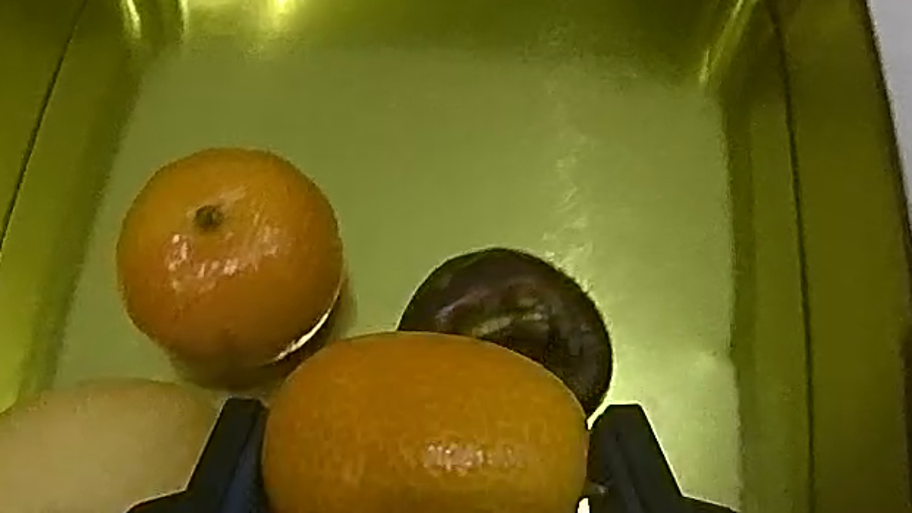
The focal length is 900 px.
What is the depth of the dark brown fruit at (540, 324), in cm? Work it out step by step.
True span ≈ 3.5 cm
Opposite edges: (430, 275), (612, 357)
Apparent span = √((612 - 430)² + (357 - 275)²) = 200 px
Distance from the camera = focal length × true span / apparent span = 900 × 3.5 / 200 = 15.8 cm
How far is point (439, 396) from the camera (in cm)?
10.4
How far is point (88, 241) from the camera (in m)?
0.184
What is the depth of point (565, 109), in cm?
19.8
